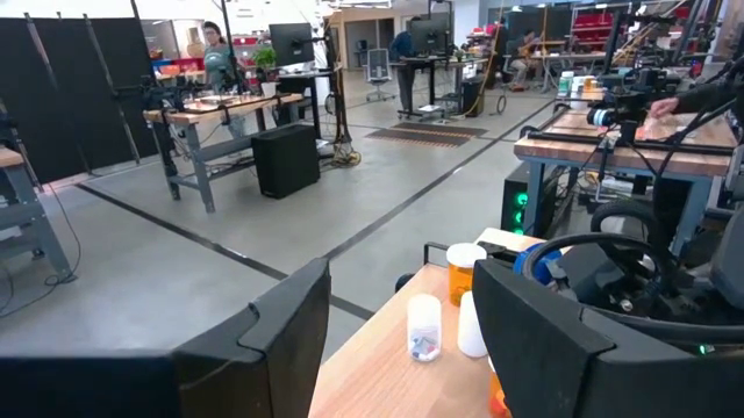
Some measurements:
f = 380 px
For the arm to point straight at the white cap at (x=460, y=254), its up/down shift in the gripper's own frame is 14 centimetres down.
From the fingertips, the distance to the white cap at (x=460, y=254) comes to 35 centimetres.
